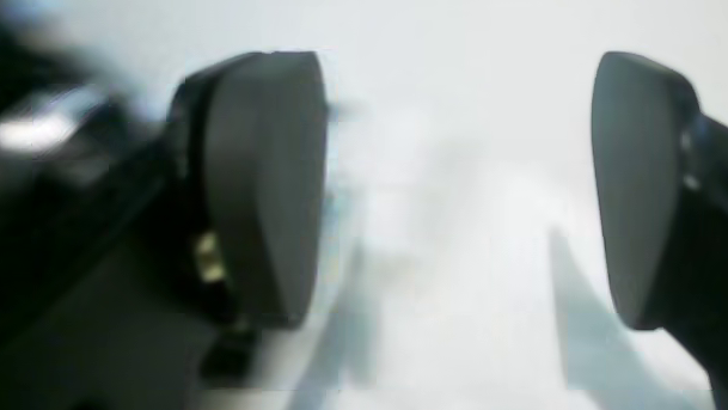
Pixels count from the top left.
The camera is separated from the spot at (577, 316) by 217 millimetres.
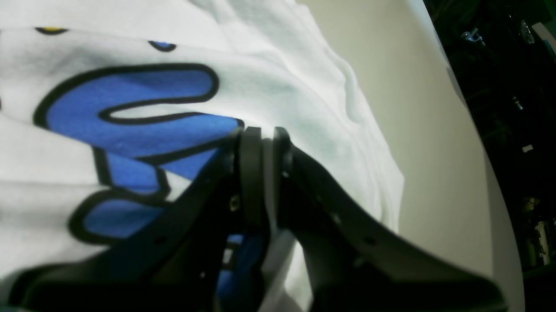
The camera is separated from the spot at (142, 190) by 97 millimetres.
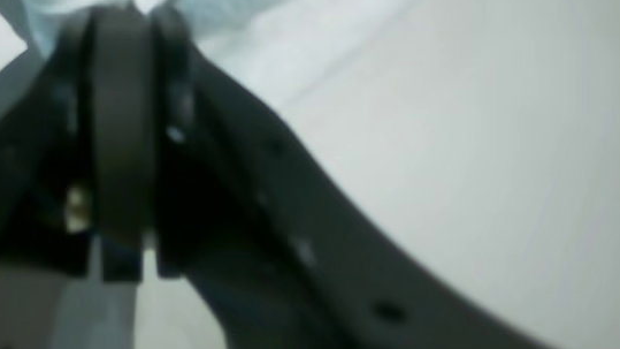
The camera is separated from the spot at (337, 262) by 67 millimetres.
